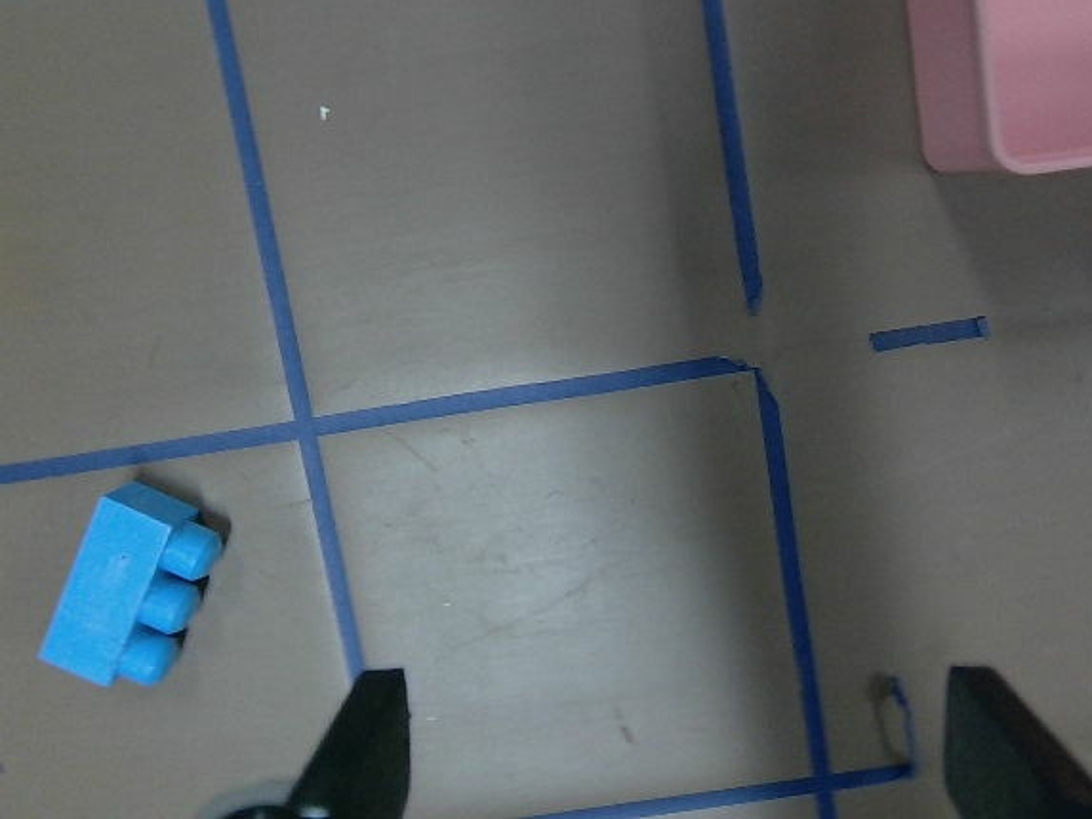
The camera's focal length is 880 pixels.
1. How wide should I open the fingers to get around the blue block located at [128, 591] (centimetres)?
My estimate is 6.2 centimetres.
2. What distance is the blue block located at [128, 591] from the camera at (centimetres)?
It's roughly 44.0 centimetres from the lens.
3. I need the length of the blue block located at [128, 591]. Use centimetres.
9.8 centimetres end to end.
